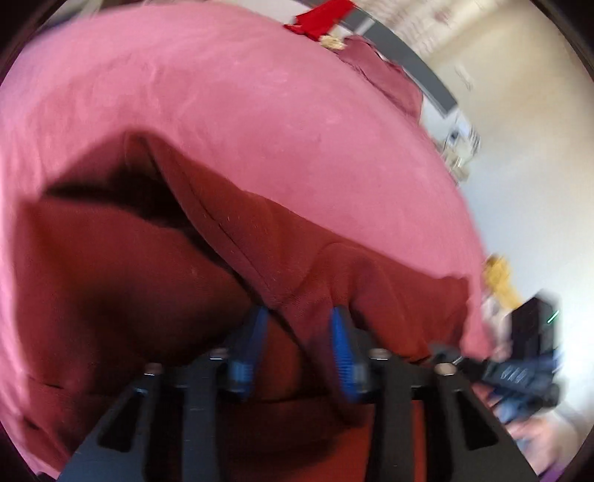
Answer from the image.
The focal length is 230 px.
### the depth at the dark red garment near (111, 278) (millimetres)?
Approx. 83 millimeters

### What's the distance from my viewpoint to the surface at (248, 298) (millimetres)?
Approx. 123 millimeters

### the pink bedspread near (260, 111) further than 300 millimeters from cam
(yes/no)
No

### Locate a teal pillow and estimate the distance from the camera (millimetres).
I can't spot any teal pillow.

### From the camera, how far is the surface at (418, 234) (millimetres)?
Approx. 314 millimeters

